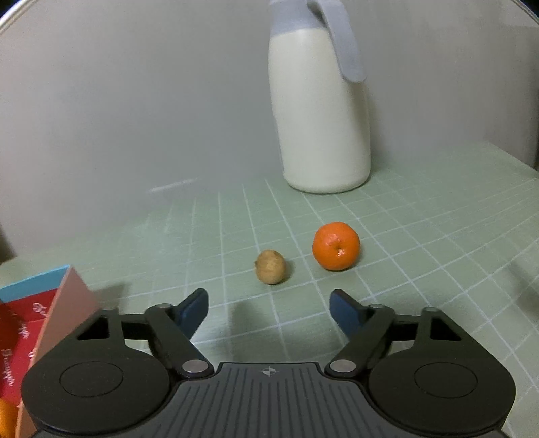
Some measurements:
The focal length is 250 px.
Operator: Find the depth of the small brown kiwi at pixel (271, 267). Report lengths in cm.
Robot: ~18.5 centimeters.
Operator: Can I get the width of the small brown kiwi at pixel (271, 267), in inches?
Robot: ~1.0 inches.
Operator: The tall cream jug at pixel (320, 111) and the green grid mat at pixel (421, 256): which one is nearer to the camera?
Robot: The green grid mat.
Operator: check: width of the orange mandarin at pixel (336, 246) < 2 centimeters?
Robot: No.
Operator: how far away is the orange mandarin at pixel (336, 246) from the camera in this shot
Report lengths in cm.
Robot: ~18.1 centimeters.
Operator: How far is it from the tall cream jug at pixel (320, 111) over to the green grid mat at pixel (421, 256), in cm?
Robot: ~17.9 centimeters.
